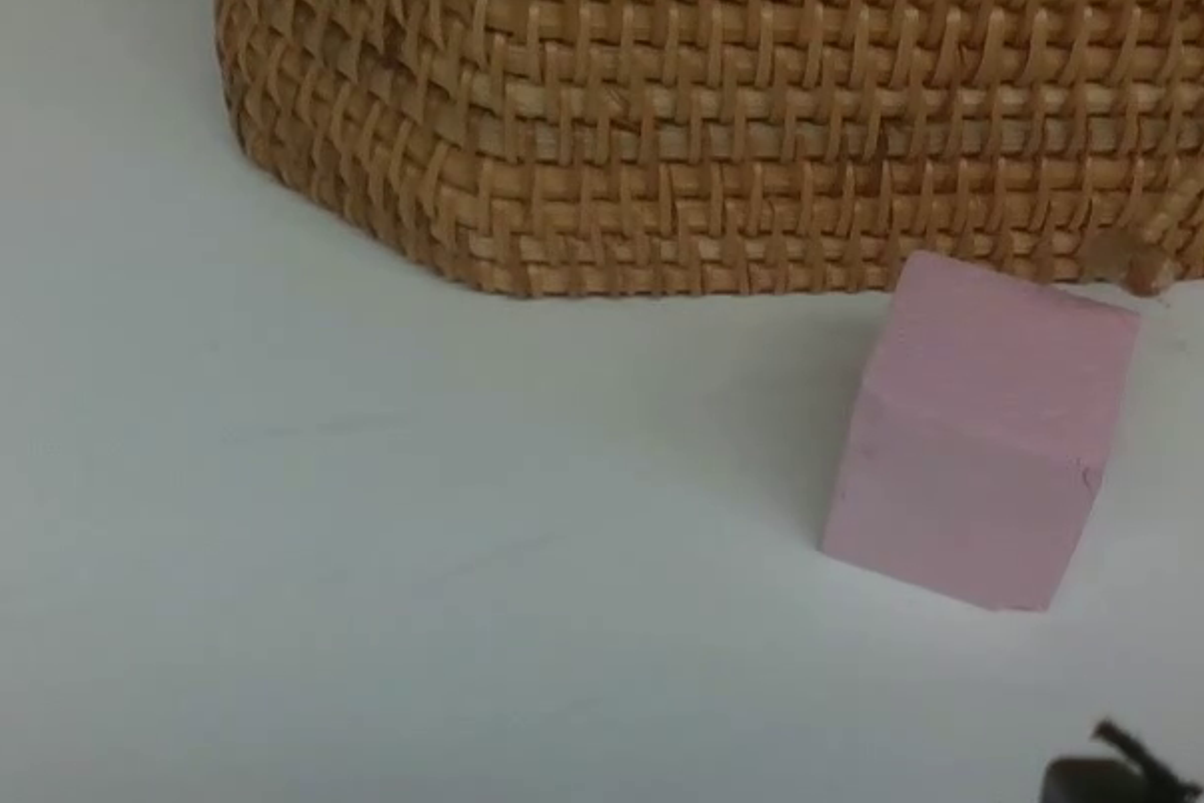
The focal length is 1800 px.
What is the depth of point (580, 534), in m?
0.269
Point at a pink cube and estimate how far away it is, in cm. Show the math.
Location: (997, 364)
Edges: (934, 590), (1025, 281)
Span in the image = √((1025 − 934)² + (590 − 281)²) = 322 px
Physical span ≈ 4.7 cm
Depth = focal length × physical span ÷ span in the image = 1800 × 4.7 ÷ 322 = 26.3 cm
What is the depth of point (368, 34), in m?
0.278
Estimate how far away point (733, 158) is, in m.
0.284
